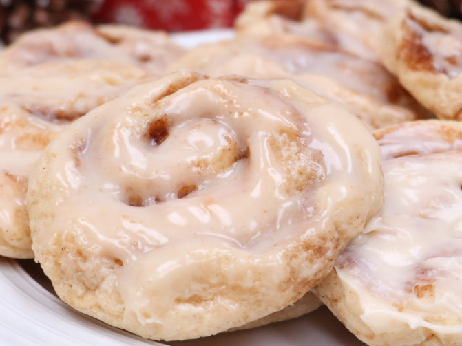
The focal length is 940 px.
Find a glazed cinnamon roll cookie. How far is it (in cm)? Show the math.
Pixel: (200, 201)
Endpoints: (32, 240), (379, 160)
Apparent span = sqrt((379 - 32)^2 + (240 - 160)^2) = 356 px
True span ≈ 7.3 cm
Depth = focal length * true span / apparent span = 940 * 7.3 / 356 = 19.3 cm
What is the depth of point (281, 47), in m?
0.25
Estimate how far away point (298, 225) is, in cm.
19.0
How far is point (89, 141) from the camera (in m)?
0.20
